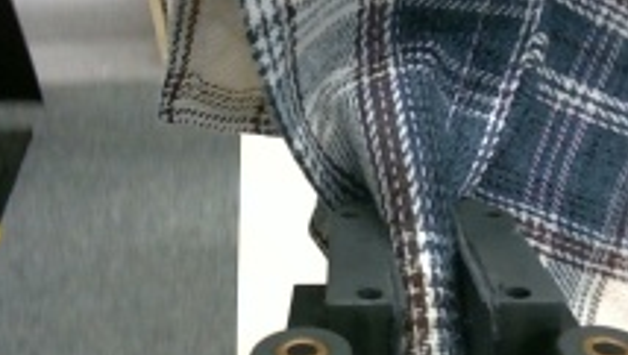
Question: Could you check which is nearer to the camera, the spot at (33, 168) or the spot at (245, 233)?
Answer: The spot at (245, 233).

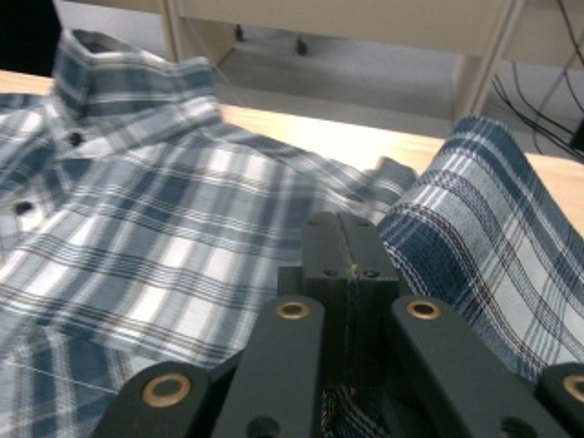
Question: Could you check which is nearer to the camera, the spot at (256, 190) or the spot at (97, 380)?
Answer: The spot at (97, 380).

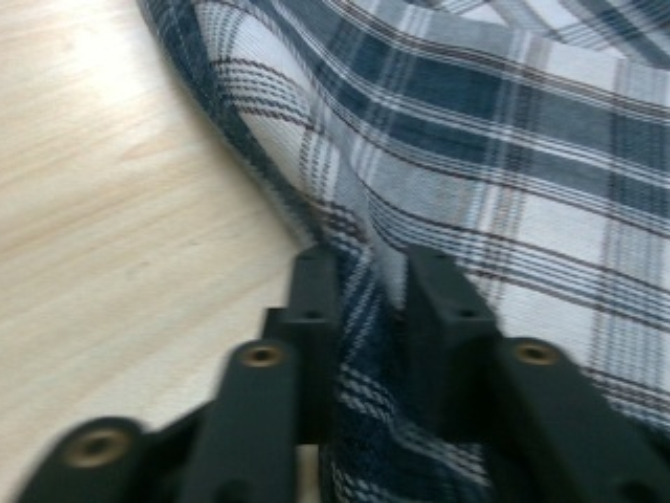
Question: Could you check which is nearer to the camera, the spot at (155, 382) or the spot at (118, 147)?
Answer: The spot at (155, 382).

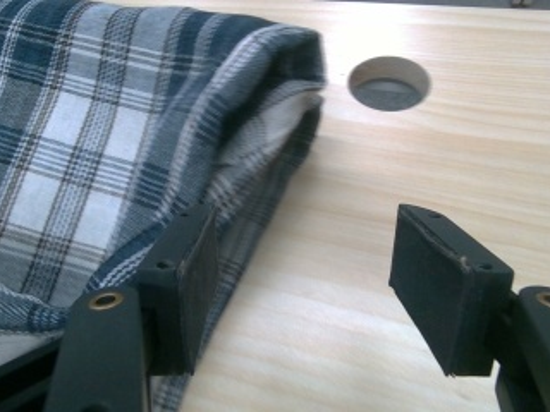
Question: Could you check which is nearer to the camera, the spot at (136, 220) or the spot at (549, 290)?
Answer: The spot at (549, 290).

